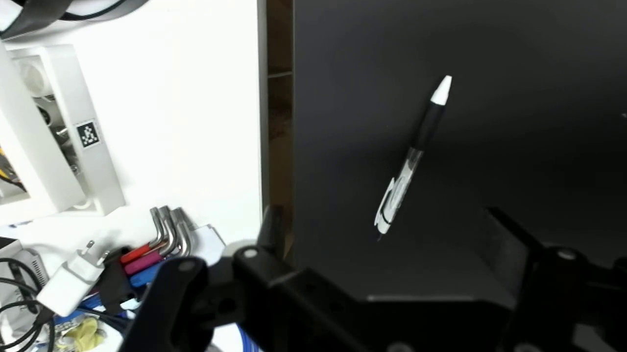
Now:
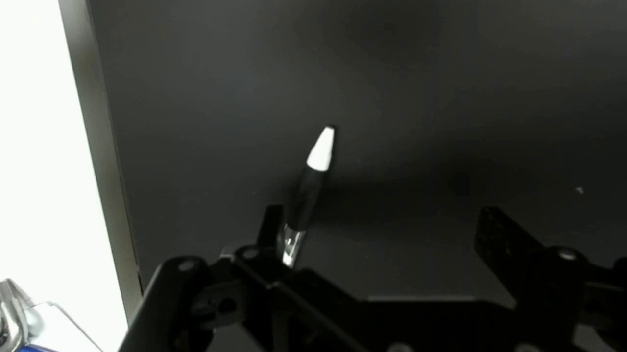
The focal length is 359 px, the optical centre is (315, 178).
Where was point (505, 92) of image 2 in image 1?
[573, 47]
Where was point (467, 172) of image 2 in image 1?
[543, 105]
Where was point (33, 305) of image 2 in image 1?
[196, 228]
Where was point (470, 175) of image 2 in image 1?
[546, 107]
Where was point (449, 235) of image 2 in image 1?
[529, 153]
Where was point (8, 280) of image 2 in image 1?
[179, 208]
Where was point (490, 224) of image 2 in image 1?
on the gripper
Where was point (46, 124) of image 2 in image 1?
[231, 87]
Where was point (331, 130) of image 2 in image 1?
[449, 77]
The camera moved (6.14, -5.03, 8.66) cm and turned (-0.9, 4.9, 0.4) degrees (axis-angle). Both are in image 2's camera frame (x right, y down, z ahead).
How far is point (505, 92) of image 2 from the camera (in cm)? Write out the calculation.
Same point in image 1: (573, 47)
Lens distortion: small
With the camera's turn undone = (573, 47) rotated by (0.9, -4.9, -0.4) degrees = (529, 46)
Parallax in y = 46 − 92 = -46 px
Pixels from centre = 46 − 178 = -132 px
Depth = (focal length × move down − pixels from centre × move ahead) / parallax = (359 × (-5.03) − (-132) × 8.66) / (-46) = (-1805.77 − (-1143.12)) / (-46) = -662.65 / (-46) = 14.4 cm
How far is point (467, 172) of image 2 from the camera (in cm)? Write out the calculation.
Same point in image 1: (543, 105)
Lens distortion: small
With the camera's turn undone = (543, 105) rotated by (0.9, -4.9, -0.4) degrees = (502, 101)
Parallax in y = 101 − 172 = -71 px
Pixels from centre = 101 − 178 = -77 px
Depth = (focal length × move down − pixels from centre × move ahead) / parallax = (359 × (-5.03) − (-77) × 8.66) / (-71) = (-1805.77 − (-666.82)) / (-71) = -1138.95 / (-71) = 16.0 cm
